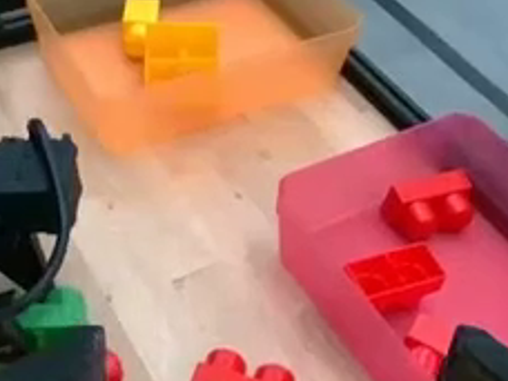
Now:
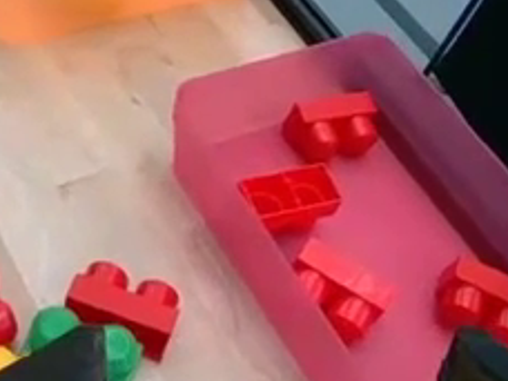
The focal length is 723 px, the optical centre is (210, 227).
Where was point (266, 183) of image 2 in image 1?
[370, 265]
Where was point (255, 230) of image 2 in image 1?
[364, 310]
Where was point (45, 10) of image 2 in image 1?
[152, 119]
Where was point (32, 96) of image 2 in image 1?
[144, 198]
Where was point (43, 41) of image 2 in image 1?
[150, 147]
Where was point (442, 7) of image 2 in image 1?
out of view
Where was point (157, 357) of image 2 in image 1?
out of view
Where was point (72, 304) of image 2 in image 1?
out of view
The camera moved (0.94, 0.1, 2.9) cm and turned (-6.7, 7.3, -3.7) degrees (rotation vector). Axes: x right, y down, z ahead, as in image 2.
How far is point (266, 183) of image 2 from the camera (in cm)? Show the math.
Same point in image 1: (370, 265)
Lens distortion: small
Corrected for the turn = (370, 265) rotated by (6.7, -7.3, 3.7) degrees = (275, 187)
Disparity in x = 275 − 266 = 9 px, too small to triangulate
Depth ≈ 47.1 cm
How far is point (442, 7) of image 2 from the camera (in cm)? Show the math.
Same point in image 1: out of view, so can't triangulate
Depth ≈ 209.8 cm
